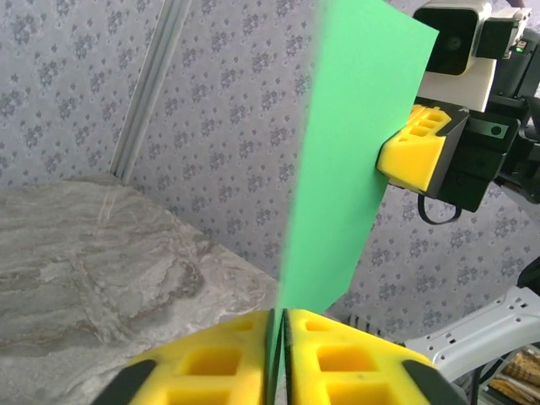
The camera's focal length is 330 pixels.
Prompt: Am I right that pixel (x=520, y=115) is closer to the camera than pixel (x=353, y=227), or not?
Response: no

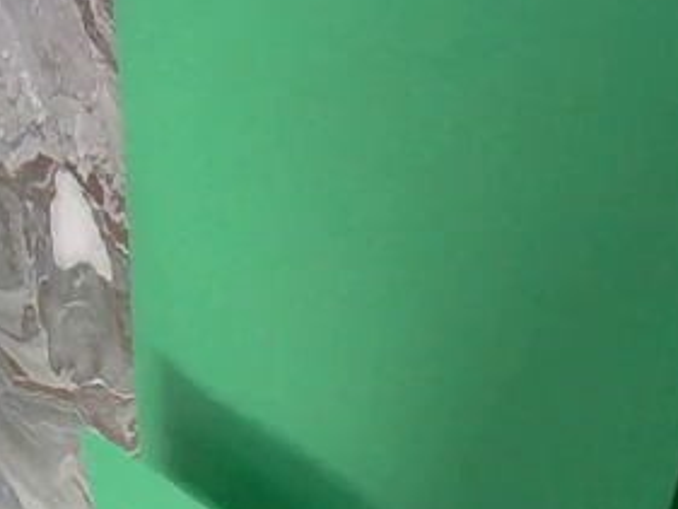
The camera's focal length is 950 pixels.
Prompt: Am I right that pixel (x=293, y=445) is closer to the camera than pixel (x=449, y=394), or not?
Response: no

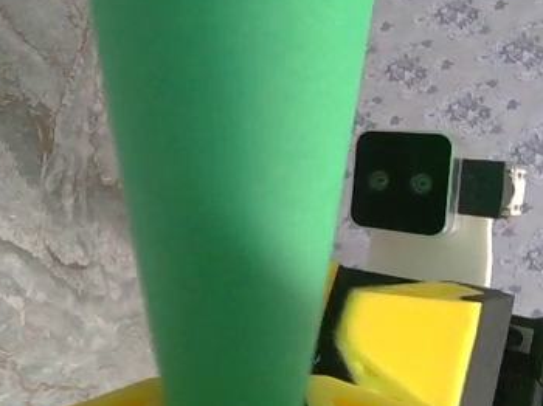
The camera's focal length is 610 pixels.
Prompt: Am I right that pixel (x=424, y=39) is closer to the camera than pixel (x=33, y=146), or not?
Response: no

